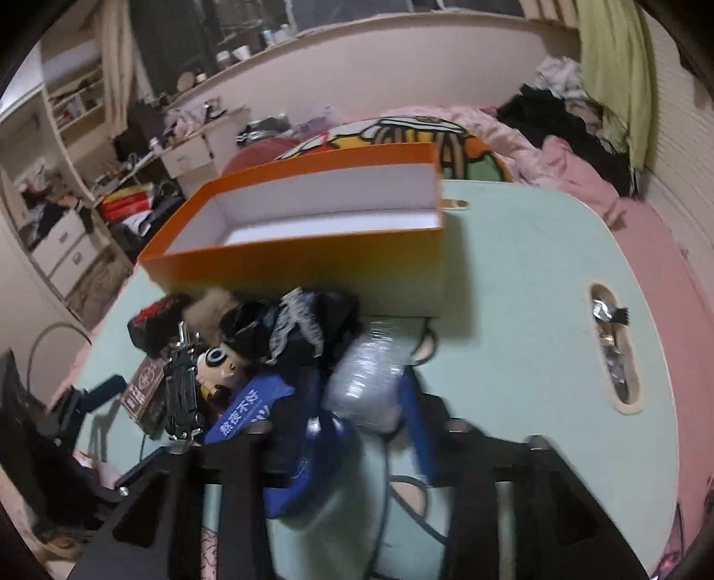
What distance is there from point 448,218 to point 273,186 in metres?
0.17

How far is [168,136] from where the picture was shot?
1222mm

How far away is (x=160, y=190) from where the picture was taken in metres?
1.33

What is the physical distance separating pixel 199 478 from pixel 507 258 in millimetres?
223

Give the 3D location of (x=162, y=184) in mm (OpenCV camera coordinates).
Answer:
(-1250, -770, 1336)

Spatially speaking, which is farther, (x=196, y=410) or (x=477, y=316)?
(x=477, y=316)

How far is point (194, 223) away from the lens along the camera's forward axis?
0.24 metres

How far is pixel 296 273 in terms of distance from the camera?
15.2 centimetres

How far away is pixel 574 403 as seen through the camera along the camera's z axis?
0.11 meters

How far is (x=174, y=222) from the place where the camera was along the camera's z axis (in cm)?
21.6

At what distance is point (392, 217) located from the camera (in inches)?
9.17

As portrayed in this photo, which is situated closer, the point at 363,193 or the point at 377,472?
the point at 377,472

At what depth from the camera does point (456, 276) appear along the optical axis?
0.614ft

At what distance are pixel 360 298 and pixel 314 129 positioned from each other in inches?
53.40

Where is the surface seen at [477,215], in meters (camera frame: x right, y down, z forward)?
(0.113, -0.081, 0.227)

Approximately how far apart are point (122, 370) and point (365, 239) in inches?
10.44

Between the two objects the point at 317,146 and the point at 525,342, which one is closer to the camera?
the point at 525,342

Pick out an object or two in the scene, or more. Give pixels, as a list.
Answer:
- crumpled clear plastic wad [366, 384]
